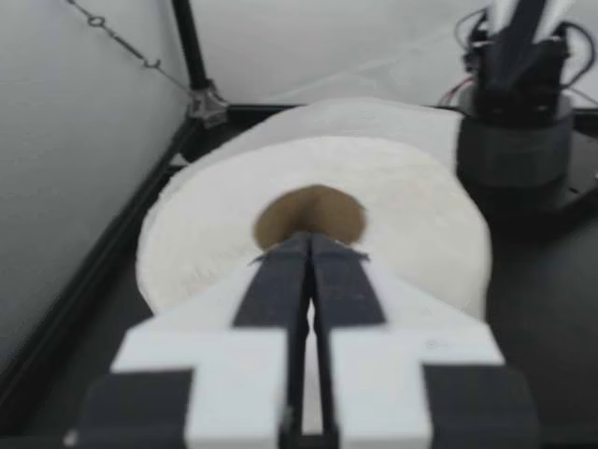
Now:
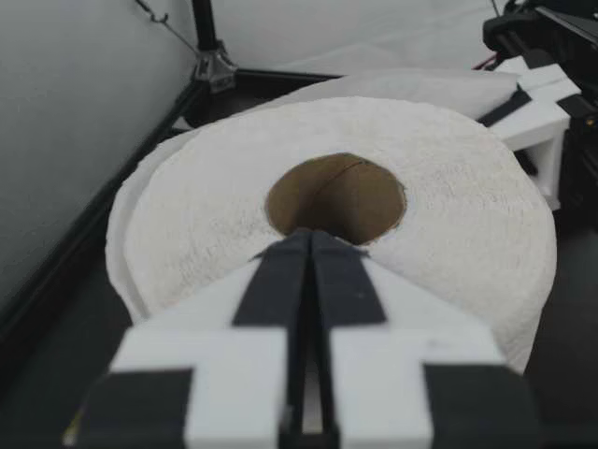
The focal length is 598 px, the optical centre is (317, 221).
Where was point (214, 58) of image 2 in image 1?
[206, 96]
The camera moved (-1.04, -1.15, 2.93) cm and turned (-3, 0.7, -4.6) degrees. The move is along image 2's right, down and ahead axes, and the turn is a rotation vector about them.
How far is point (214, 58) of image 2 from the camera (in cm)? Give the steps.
Match in image 1: (206, 96)
Lens distortion: small
Without the rotation = (206, 96) rotated by (3, -0.7, 4.6) degrees = (209, 54)
Disparity in x = 209 − 214 = -5 px, too small to triangulate
Depth by eye ≈ 51.7 cm
